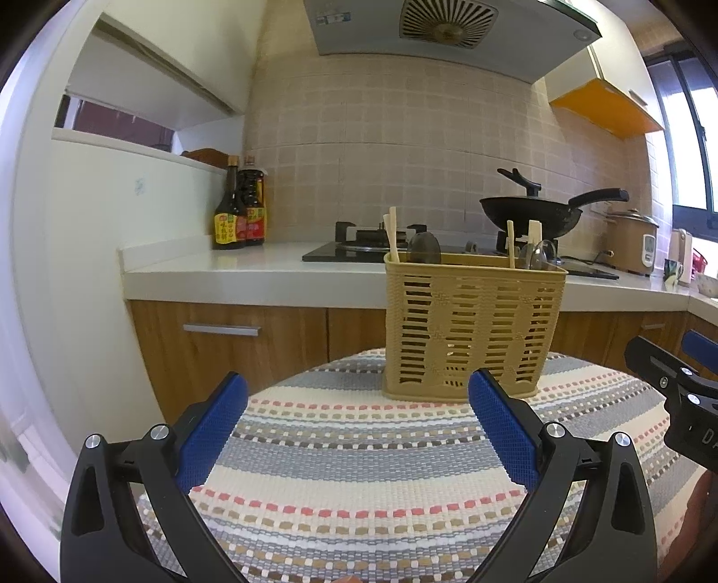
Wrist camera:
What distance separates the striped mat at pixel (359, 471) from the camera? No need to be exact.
19 centimetres
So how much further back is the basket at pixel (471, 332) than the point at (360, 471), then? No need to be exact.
6 centimetres
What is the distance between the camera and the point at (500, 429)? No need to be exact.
8 centimetres
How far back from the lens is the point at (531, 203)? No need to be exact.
54 centimetres
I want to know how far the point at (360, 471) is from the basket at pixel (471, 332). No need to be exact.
16 centimetres
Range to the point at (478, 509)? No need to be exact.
14 centimetres
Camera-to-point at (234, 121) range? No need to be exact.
80 centimetres
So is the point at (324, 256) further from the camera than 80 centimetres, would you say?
No
